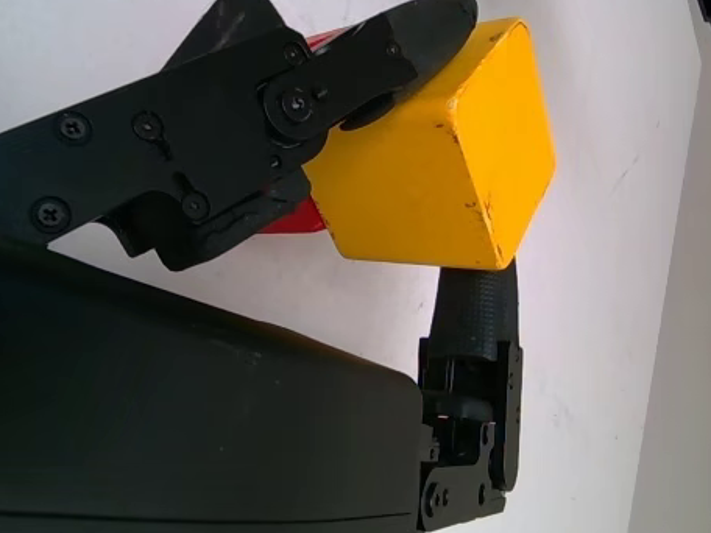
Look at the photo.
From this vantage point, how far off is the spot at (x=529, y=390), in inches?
I'd say 15.1 in.
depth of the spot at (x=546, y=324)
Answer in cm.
It's about 40.0 cm away.
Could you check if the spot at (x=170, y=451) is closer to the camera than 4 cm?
no
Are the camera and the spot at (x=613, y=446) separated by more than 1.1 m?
no
